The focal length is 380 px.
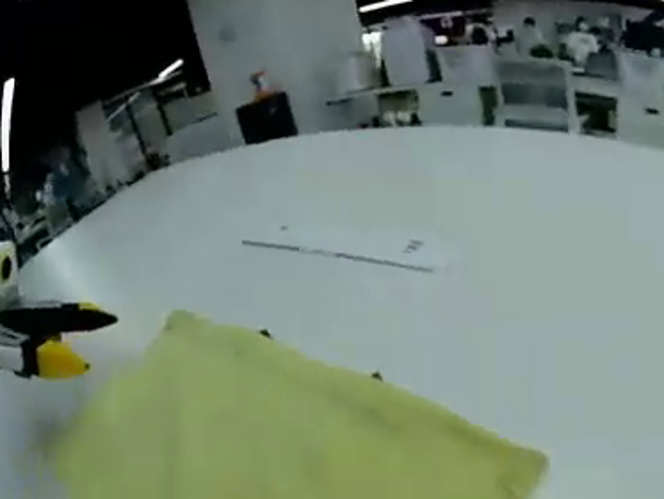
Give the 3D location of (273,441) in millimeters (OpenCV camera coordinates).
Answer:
(-39, 115, 209)

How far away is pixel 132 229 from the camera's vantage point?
873mm

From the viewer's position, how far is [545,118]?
5.746 ft

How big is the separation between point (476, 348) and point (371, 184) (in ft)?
1.29

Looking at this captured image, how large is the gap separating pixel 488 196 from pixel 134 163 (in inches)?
231.14

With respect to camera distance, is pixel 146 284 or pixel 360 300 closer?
pixel 360 300

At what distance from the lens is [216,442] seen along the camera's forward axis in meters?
0.22

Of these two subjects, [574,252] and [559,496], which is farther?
[574,252]

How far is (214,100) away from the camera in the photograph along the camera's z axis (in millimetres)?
3211

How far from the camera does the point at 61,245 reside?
4.056 feet

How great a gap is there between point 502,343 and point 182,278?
404mm

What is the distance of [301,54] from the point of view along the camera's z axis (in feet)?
8.82

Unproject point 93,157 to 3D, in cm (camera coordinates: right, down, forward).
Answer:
(-353.7, -157.8, 475.2)

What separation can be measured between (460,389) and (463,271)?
0.13 m

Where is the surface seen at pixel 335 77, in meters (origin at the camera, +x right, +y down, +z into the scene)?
(-0.007, -1.288, 2.608)

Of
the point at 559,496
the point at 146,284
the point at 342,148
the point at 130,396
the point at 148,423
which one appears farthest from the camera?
the point at 342,148

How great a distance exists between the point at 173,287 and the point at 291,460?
33.8 cm

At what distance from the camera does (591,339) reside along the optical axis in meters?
0.21

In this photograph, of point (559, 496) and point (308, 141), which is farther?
point (308, 141)

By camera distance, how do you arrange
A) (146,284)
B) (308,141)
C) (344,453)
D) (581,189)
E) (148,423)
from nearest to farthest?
(344,453) → (148,423) → (581,189) → (146,284) → (308,141)

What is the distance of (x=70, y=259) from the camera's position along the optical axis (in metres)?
0.91

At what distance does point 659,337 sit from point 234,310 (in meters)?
0.38

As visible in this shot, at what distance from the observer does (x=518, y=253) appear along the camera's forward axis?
1.067ft
